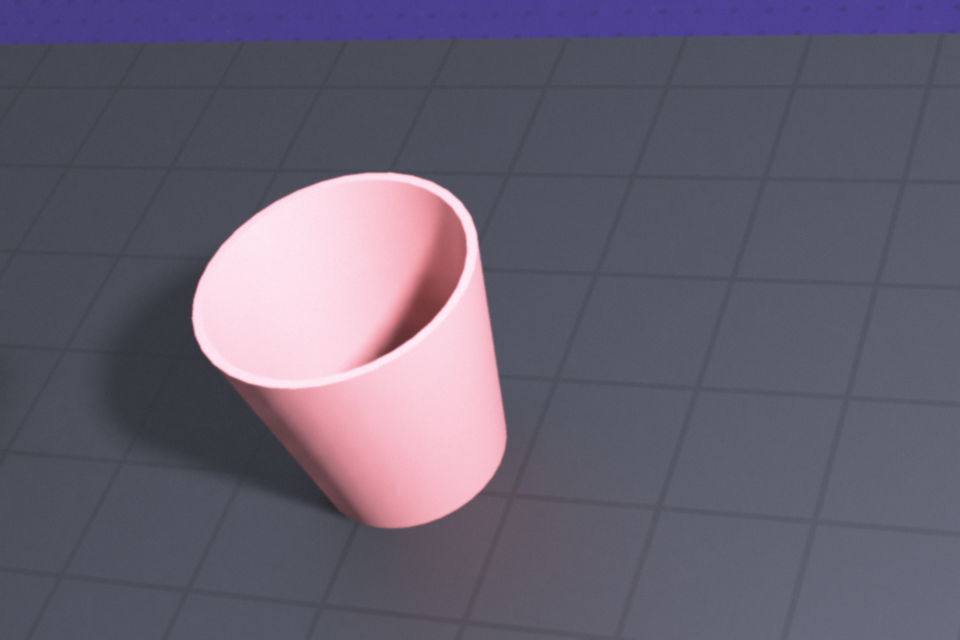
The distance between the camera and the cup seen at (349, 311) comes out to 67.3 centimetres.
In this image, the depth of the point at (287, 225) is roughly 65.1 centimetres.
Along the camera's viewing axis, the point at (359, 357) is 68.3 centimetres out.
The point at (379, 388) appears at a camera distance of 59.1 centimetres.
